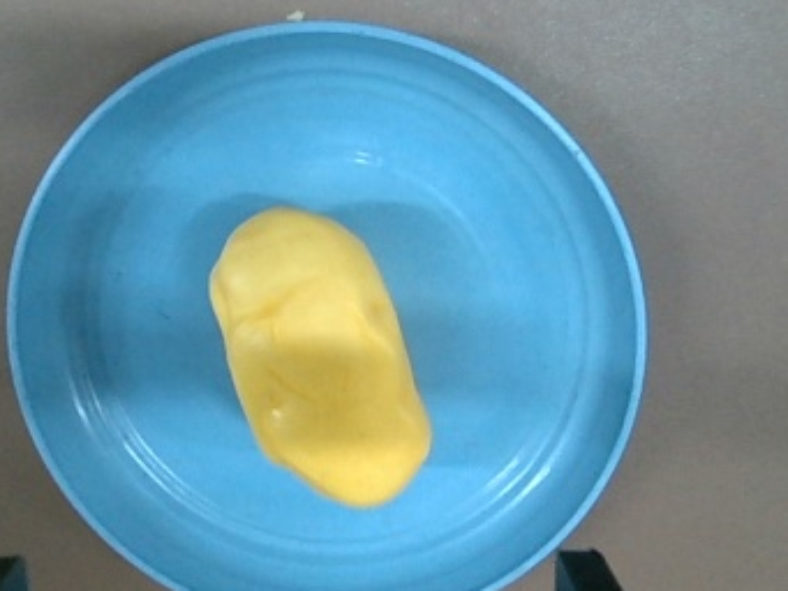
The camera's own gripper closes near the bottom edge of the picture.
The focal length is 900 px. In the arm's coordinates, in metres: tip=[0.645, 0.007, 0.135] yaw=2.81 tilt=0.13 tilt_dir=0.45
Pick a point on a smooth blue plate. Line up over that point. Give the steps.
Smooth blue plate: pixel (375, 128)
Spot straight below the gripper: (336, 403)
Offset right in the image ≈ 0.008 m
Offset up in the image ≈ 0.071 m
Image right, in the arm's axes = (cos(yaw), sin(yaw)) = (cos(2.81), sin(2.81)) = (-0.946, 0.326)
Image up, in the arm's axes = (-sin(yaw), cos(yaw)) = (-0.326, -0.946)
Move = offset right * image right + offset up * image up = 0.008 * (-0.946, 0.326) + 0.071 * (-0.326, -0.946) = (-0.031, -0.065) m
Goal = tip + move = (0.645, 0.007) + (-0.031, -0.065) = (0.614, -0.058) m
Distance to move = sqrt((-0.031)^2 + (-0.065)^2) = 0.072 m
Already lined up (within 0.02 m)? 0.072 >= 0.02, so no
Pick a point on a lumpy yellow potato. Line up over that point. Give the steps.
Lumpy yellow potato: pixel (303, 305)
Spot straight below the gripper: (336, 403)
Offset right in the image ≈ -0.009 m
Offset up in the image ≈ 0.026 m
Image right, in the arm's axes = (cos(yaw), sin(yaw)) = (cos(2.81), sin(2.81)) = (-0.946, 0.326)
Image up, in the arm's axes = (-sin(yaw), cos(yaw)) = (-0.326, -0.946)
Move = offset right * image right + offset up * image up = -0.009 * (-0.946, 0.326) + 0.026 * (-0.326, -0.946) = (0.000, -0.028) m
Goal = tip + move = (0.645, 0.007) + (0.000, -0.028) = (0.645, -0.021) m
Distance to move = sqrt(0.000^2 + (-0.028)^2) = 0.028 m
Already lined up (within 0.02 m)? 0.028 >= 0.02, so no
